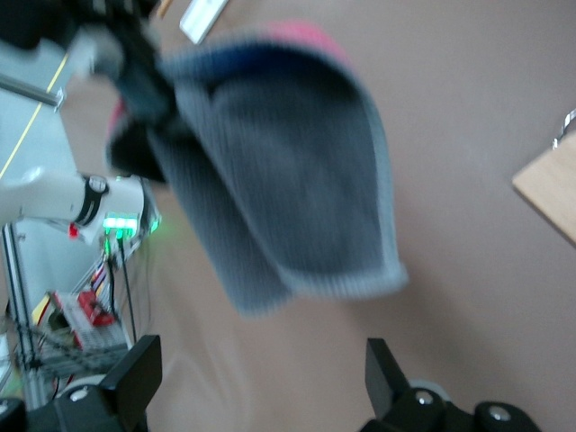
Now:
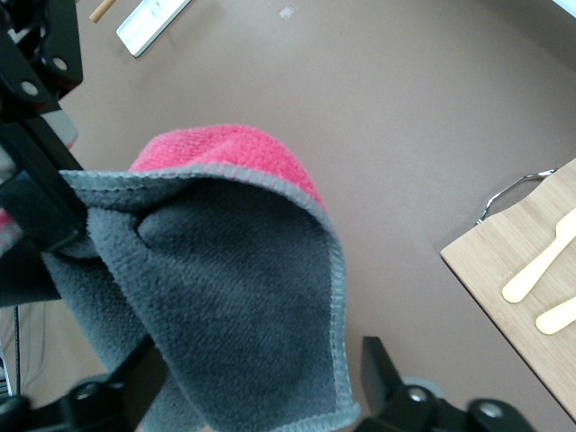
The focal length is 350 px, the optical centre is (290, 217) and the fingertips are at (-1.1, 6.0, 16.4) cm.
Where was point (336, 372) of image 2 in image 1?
[383, 236]
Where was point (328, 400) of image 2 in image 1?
[375, 259]
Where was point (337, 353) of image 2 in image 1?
[385, 220]
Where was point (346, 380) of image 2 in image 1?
[393, 245]
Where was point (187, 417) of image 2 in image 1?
[267, 284]
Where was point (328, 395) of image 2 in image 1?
[375, 255]
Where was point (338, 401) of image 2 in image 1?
[385, 261]
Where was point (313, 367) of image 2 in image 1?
[362, 231]
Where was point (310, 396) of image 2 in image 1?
[358, 254]
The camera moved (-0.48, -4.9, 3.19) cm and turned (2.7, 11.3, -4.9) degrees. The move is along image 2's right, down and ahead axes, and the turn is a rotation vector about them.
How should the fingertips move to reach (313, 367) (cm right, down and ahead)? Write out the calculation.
Same point in image 1: (362, 231)
Lens distortion: small
Without the rotation = (362, 231) rotated by (-2.7, -11.3, 4.9) degrees = (290, 250)
Parallax in y = 250 − 367 = -117 px
Pixels from centre = 250 − 217 = 33 px
Depth = (focal length × move down − pixels from centre × move ahead) / parallax = (350 × (-4.9) − 33 × 3.19) / (-117) = (-1715 − 105.27) / (-117) = -1820.27 / (-117) = 15.6 cm
Right of the camera = (x − centre x) × depth / focal length = (313 − 290) × 15.6 / 350 = 1.0 cm
Down from the camera = (y − centre y) × depth / focal length = (367 − 217) × 15.6 / 350 = 6.7 cm
From the fingertips = (right, down, depth) − fingertips = (1.0, 6.7, 15.6) − (-1.1, 6.0, 16.4) = (2.1, 0.7, -0.8) cm
Between the fingers? maybe
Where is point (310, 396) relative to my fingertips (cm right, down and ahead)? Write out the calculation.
Same point in image 1: (358, 254)
Lens distortion: small
Without the rotation = (358, 254) rotated by (-2.7, -11.3, 4.9) degrees = (284, 273)
Parallax in y = 273 − 396 = -123 px
Pixels from centre = 273 − 217 = 56 px
Depth = (focal length × move down − pixels from centre × move ahead) / parallax = (350 × (-4.9) − 56 × 3.19) / (-123) = (-1715 − 178.64) / (-123) = -1893.64 / (-123) = 15.4 cm
Right of the camera = (x − centre x) × depth / focal length = (310 − 290) × 15.4 / 350 = 0.9 cm
Down from the camera = (y − centre y) × depth / focal length = (396 − 217) × 15.4 / 350 = 7.9 cm
From the fingertips = (right, down, depth) − fingertips = (0.9, 7.9, 15.4) − (-1.1, 6.0, 16.4) = (2.0, 1.9, -1.0) cm
Between the fingers? no
